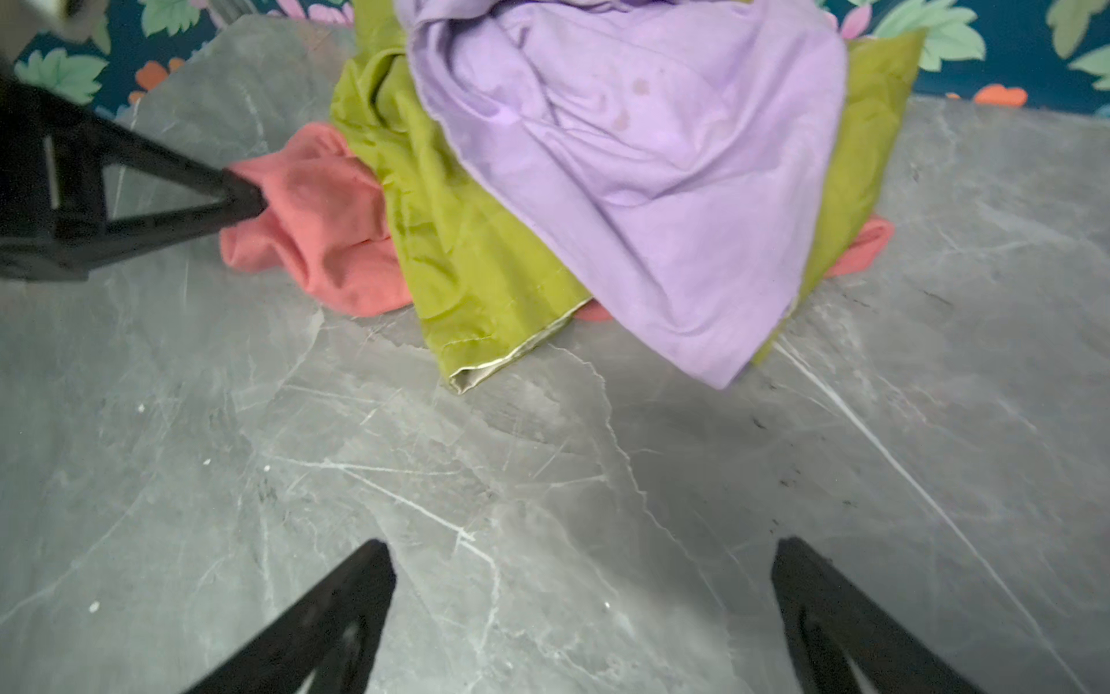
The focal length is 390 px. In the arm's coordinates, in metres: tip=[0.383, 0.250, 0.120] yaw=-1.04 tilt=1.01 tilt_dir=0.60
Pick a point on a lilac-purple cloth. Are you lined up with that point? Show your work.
Lilac-purple cloth: at (649, 168)
Spot straight below the gripper: (599, 568)
Gap right in the picture ≈ 0.035 m
Gap up in the picture ≈ 0.167 m
Picture right, in the arm's axes = (cos(yaw), sin(yaw)) = (cos(-1.04), sin(-1.04)) = (0.506, -0.862)
Picture up, in the arm's axes = (-sin(yaw), cos(yaw)) = (0.862, 0.506)
Move = gap right × picture right + gap up × picture up = 0.035 × (0.506, -0.862) + 0.167 × (0.862, 0.506) = (0.162, 0.054) m
New position = tip + move = (0.383, 0.250) + (0.162, 0.054) = (0.545, 0.304) m
Distance to move = √(0.162² + 0.054²) = 0.171 m
Lined up (within 0.02 m)? 0.171 ≥ 0.02, so no
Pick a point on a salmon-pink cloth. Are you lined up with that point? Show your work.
Salmon-pink cloth: at (324, 229)
Spot straight below the gripper: (599, 568)
Gap right in the picture ≈ -0.158 m
Gap up in the picture ≈ 0.167 m
Picture right, in the arm's axes = (cos(yaw), sin(yaw)) = (cos(-1.04), sin(-1.04)) = (0.506, -0.862)
Picture up, in the arm's axes = (-sin(yaw), cos(yaw)) = (0.862, 0.506)
Move = gap right × picture right + gap up × picture up = -0.158 × (0.506, -0.862) + 0.167 × (0.862, 0.506) = (0.064, 0.221) m
New position = tip + move = (0.383, 0.250) + (0.064, 0.221) = (0.447, 0.471) m
Distance to move = √(0.064² + 0.221²) = 0.230 m
Lined up (within 0.02 m)? 0.230 ≥ 0.02, so no
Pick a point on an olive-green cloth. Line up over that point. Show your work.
Olive-green cloth: at (469, 252)
Spot straight below the gripper: (599, 568)
Gap right in the picture ≈ -0.058 m
Gap up in the picture ≈ 0.130 m
Picture right, in the arm's axes = (cos(yaw), sin(yaw)) = (cos(-1.04), sin(-1.04)) = (0.506, -0.862)
Picture up, in the arm's axes = (-sin(yaw), cos(yaw)) = (0.862, 0.506)
Move = gap right × picture right + gap up × picture up = -0.058 × (0.506, -0.862) + 0.130 × (0.862, 0.506) = (0.083, 0.116) m
New position = tip + move = (0.383, 0.250) + (0.083, 0.116) = (0.466, 0.366) m
Distance to move = √(0.083² + 0.116²) = 0.143 m
Lined up already (within 0.02 m)? 0.143 ≥ 0.02, so no
